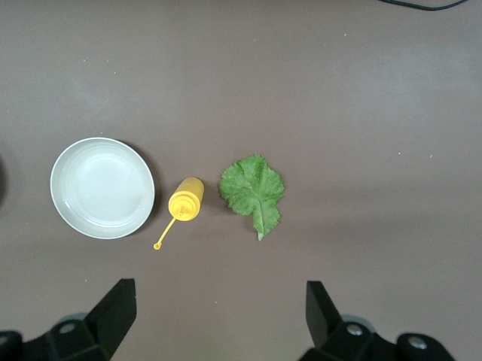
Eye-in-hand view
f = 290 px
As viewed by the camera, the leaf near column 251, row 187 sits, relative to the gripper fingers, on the right.
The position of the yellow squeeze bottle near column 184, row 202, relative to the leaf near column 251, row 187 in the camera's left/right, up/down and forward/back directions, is 10 cm to the left, 2 cm down and 12 cm back.
